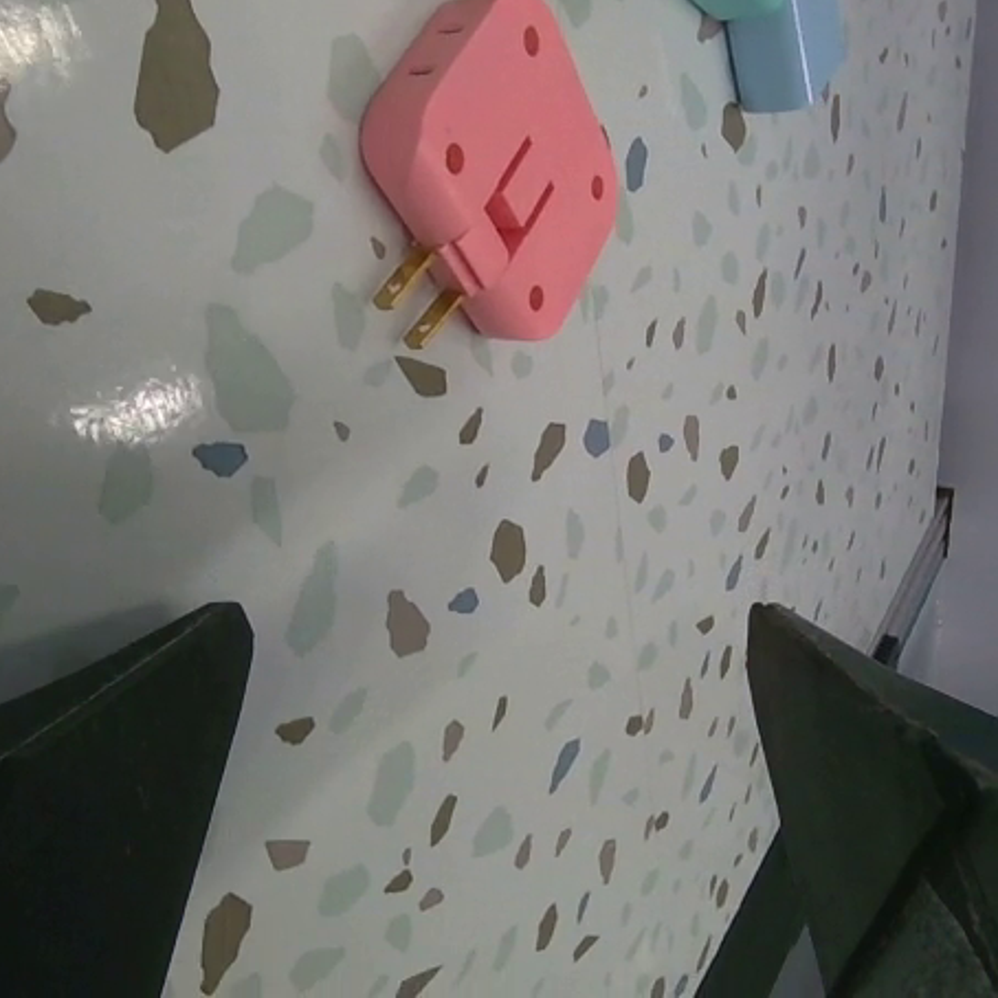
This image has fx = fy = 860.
Exercise: find the lateral displacement from the fingertips to the pink adapter. Tell me briefly. Probably 0.1 inches to the left.
Teleop check — nudging the hand 2.6 inches forward, would it still be short of the pink adapter? Return a boolean. true
